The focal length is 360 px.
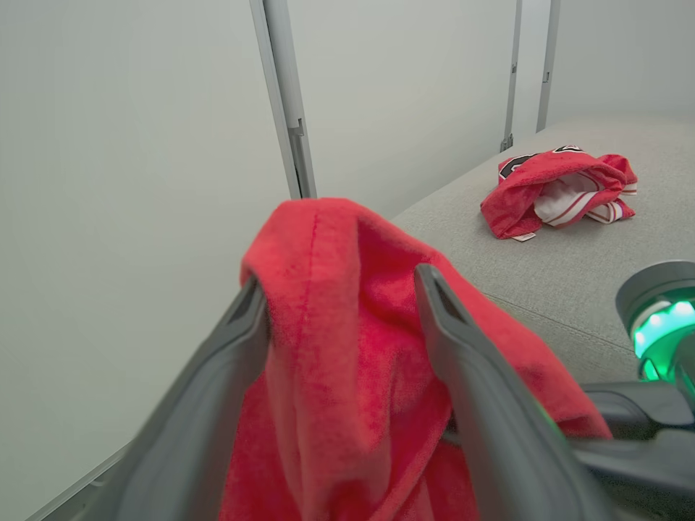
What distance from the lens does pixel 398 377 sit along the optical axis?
0.332 feet

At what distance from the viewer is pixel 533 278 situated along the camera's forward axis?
0.415 meters

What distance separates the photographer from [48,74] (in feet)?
1.344

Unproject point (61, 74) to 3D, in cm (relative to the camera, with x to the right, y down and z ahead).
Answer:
(-35.0, -22.8, 41.8)

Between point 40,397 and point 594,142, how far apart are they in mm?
1114

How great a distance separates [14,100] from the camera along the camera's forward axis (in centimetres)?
39.4

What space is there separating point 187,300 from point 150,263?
0.096m

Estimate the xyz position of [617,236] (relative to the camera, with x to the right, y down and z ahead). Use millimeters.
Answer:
(341, -30, 435)

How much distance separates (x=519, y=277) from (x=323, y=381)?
0.396 metres

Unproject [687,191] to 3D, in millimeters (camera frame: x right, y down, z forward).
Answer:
(519, -105, 511)

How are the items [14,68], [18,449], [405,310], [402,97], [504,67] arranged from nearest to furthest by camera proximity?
1. [405,310]
2. [14,68]
3. [18,449]
4. [402,97]
5. [504,67]

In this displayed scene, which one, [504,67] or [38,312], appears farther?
[504,67]

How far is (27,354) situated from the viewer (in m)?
0.474

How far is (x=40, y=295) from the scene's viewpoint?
466mm

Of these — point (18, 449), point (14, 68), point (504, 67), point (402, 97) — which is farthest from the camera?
point (504, 67)

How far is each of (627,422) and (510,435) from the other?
7.2 centimetres

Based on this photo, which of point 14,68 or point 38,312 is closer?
point 14,68

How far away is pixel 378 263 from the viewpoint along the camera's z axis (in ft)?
0.357

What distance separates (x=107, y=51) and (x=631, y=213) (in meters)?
0.722

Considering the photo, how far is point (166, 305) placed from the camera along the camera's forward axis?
60.1 cm

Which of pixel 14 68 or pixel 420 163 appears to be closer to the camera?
pixel 14 68

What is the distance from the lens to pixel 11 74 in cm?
38.6

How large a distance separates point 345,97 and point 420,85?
0.291 m
